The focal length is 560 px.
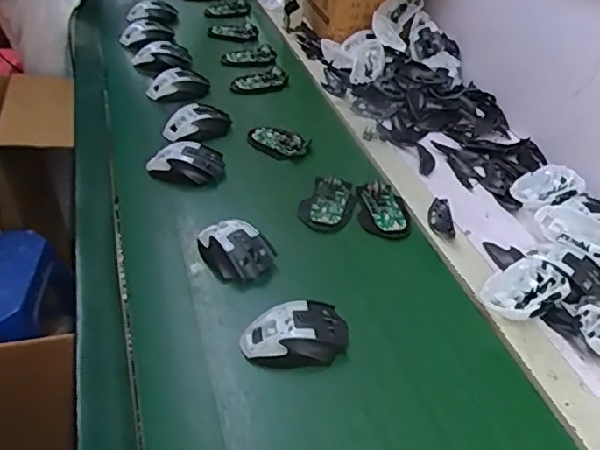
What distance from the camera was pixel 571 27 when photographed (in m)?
0.884

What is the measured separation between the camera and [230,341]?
2.049ft

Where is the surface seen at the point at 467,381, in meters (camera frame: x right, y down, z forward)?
(0.182, 0.170, 0.592)

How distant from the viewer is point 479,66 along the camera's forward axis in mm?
1118

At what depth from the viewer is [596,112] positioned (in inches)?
33.25

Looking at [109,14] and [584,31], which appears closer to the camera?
[584,31]

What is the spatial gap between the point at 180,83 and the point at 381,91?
38.7 cm

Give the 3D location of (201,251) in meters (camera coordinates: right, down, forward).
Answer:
(-0.128, 0.035, 0.726)

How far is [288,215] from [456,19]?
0.679m

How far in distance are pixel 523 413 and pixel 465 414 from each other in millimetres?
61

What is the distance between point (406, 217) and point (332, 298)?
202 millimetres

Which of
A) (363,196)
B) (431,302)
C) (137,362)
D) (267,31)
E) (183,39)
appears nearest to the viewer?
(137,362)

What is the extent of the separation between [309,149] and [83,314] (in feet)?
1.589

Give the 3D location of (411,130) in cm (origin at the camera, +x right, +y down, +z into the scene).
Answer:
(20.1, -17.0, 100.2)

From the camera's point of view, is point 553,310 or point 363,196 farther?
point 363,196

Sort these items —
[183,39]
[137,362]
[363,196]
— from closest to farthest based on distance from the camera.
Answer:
[137,362] < [363,196] < [183,39]

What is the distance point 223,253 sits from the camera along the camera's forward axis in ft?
2.323

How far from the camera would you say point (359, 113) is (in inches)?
41.33

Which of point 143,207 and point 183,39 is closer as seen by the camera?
point 143,207

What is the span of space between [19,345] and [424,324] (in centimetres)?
55.0

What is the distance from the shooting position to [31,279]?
1.167 m

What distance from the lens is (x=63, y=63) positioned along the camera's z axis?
1.397m

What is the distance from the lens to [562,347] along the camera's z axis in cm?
63.0
